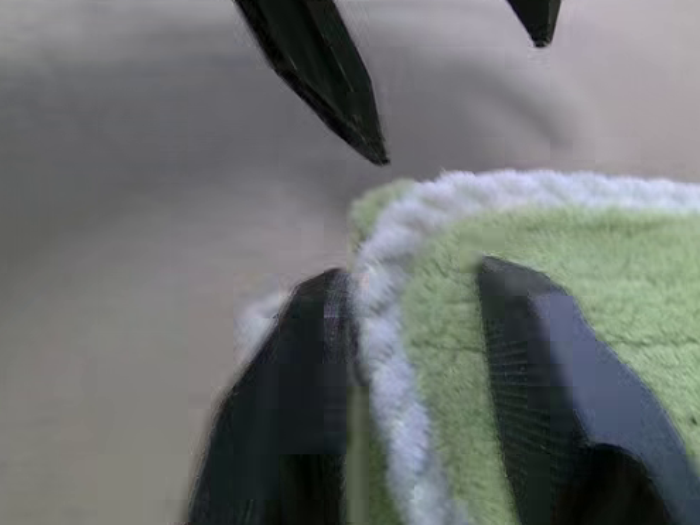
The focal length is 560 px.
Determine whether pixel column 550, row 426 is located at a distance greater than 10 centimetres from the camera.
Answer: no
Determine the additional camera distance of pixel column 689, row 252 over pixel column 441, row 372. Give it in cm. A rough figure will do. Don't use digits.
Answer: two centimetres
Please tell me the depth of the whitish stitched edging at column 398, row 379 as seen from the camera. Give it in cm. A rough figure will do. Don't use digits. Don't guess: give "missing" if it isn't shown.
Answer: nine centimetres
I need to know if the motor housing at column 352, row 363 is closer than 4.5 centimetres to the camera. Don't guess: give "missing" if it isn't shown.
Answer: missing
